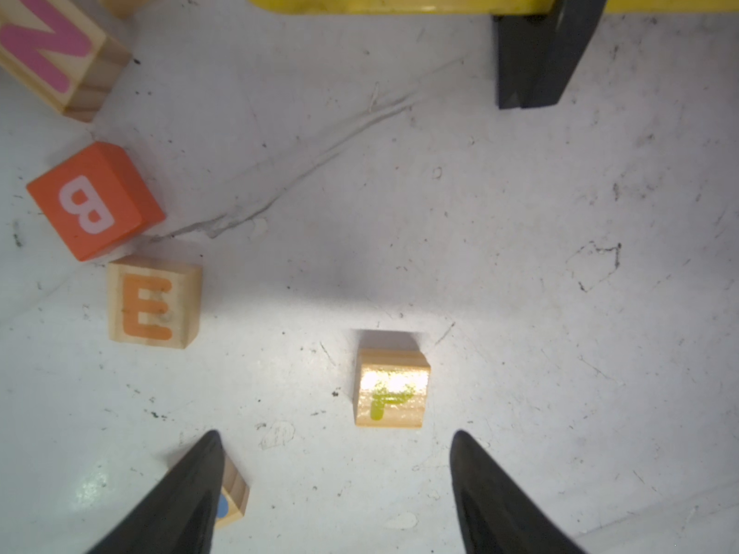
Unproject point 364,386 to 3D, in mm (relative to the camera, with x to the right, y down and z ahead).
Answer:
(-3, 43, 133)

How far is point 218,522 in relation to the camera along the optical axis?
0.459ft

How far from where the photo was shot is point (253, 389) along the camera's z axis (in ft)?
0.466

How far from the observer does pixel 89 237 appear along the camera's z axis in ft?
0.337

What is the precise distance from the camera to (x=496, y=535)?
7.6 centimetres

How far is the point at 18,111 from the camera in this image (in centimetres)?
10.2

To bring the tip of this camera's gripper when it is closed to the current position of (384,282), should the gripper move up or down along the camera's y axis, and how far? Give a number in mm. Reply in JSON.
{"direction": "up", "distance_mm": 47}

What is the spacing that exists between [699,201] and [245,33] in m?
0.202

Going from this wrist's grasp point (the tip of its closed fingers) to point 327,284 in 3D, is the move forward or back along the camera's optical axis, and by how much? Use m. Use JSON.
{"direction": "forward", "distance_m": 0.040}

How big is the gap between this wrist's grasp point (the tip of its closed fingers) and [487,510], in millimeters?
41

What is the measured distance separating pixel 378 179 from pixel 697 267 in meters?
0.155

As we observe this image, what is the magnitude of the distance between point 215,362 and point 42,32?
123 millimetres

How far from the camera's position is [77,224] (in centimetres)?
10.1

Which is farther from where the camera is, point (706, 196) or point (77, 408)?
point (706, 196)

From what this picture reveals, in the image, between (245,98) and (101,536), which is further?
(101,536)

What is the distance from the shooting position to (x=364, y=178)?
127 mm

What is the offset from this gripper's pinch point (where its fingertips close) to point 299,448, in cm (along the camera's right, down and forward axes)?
(-2.6, 3.0, 5.8)

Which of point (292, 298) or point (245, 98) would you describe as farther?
point (292, 298)

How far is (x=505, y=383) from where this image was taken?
16.0 cm

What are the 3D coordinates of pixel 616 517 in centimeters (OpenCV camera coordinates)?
(14.1, 12.9, 19.4)

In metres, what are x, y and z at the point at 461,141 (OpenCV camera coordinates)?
(0.036, -0.051, 0.129)

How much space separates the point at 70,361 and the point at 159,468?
0.064 meters

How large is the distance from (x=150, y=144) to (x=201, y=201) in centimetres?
2.6

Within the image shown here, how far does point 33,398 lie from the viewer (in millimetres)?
127

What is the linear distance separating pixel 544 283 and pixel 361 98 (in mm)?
111
